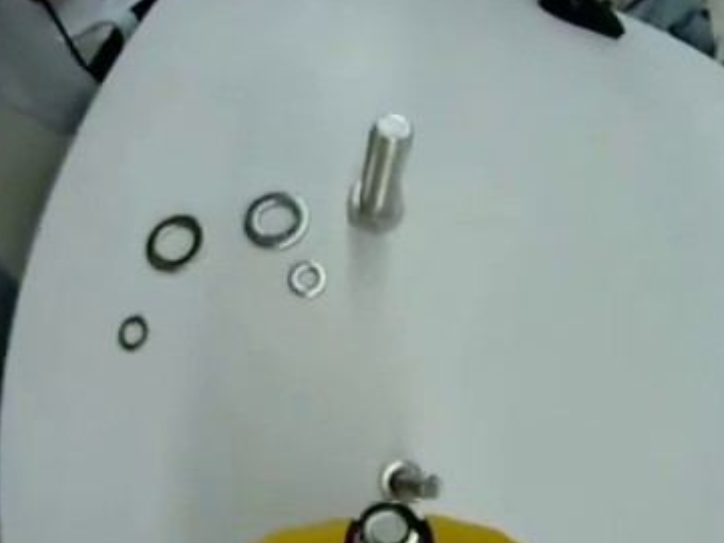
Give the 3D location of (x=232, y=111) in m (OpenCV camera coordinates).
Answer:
(-0.088, -0.112, 0.270)

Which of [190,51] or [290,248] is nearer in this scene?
[290,248]

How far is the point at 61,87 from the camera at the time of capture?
26.7 centimetres

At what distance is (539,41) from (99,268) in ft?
1.37

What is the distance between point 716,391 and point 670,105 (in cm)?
31.0

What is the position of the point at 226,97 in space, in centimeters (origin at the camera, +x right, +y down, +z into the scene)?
(-9.6, -12.6, 27.6)

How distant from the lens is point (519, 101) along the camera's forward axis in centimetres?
30.1

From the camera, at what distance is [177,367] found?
193 millimetres

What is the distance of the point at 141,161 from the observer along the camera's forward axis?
0.25m

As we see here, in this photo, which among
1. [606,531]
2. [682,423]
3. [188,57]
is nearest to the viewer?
[606,531]

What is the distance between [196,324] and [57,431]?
0.325 feet

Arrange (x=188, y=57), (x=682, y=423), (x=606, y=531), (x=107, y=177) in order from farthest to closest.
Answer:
(x=188, y=57) → (x=107, y=177) → (x=682, y=423) → (x=606, y=531)

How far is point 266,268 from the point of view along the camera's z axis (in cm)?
21.9

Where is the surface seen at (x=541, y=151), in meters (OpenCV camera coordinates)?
(0.126, -0.089, 0.277)

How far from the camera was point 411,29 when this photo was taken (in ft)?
1.09

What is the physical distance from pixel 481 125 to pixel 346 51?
0.12 metres

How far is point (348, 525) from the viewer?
0.09 metres

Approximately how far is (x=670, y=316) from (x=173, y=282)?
307 millimetres

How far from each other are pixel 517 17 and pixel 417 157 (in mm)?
262

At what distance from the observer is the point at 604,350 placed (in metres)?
0.21

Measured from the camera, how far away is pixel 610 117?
12.28 inches

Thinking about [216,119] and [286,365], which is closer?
[286,365]

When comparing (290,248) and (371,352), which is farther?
(290,248)
